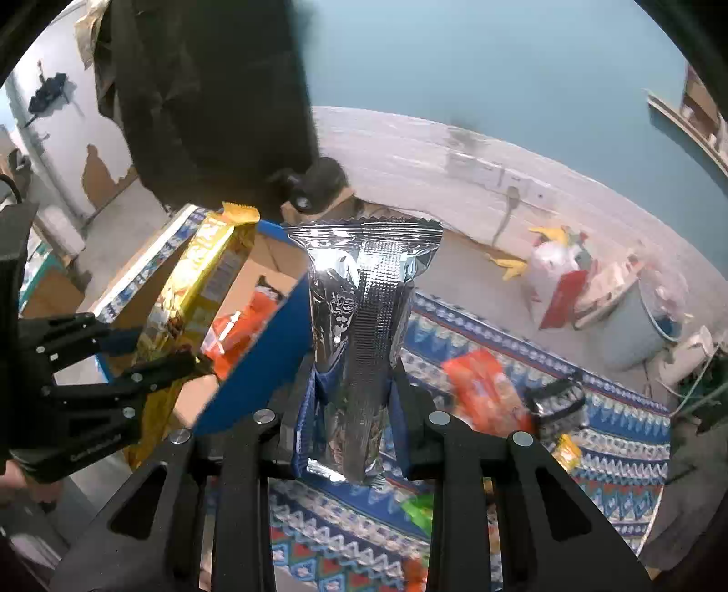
Range to the spot at 285,349? [centimeters]
30.6
Distance of the silver pack at pixel 359,318 relative to the spot at 285,349? [centimeters]
23.5
How far off is the silver pack at pixel 359,318 from whoever took this picture? [centimeters]
9.1
